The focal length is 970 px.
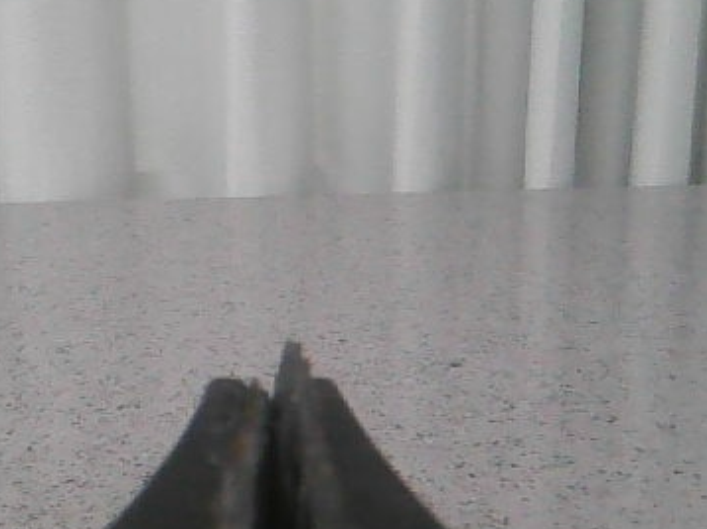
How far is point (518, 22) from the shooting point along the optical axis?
29.91 inches

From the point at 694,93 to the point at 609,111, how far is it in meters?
0.067

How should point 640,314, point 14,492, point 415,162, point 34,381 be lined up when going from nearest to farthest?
point 14,492 < point 34,381 < point 640,314 < point 415,162

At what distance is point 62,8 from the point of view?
0.701 m

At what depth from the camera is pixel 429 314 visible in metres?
0.503

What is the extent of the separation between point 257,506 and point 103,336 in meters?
0.396

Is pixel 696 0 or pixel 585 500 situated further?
pixel 696 0

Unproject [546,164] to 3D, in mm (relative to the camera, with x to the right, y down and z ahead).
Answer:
(152, -79, 780)

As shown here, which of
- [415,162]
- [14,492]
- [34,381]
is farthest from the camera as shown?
[415,162]

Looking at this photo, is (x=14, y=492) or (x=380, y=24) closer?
(x=14, y=492)

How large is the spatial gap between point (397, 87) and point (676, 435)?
0.436 metres

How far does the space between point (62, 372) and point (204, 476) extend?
14.15 inches

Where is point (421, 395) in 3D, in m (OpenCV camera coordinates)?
(0.028, 0.055, 0.410)

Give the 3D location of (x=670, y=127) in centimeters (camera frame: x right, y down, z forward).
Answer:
(25.0, -10.9, 78.9)

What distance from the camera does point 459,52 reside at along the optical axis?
2.472 feet

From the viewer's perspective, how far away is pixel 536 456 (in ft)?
1.188

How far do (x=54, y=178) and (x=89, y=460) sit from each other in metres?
0.426

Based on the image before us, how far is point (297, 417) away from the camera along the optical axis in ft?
0.358

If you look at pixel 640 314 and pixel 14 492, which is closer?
pixel 14 492

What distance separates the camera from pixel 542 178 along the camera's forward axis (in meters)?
0.785

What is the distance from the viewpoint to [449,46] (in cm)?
74.6

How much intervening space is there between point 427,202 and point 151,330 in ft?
1.035

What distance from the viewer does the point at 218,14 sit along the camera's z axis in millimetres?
720
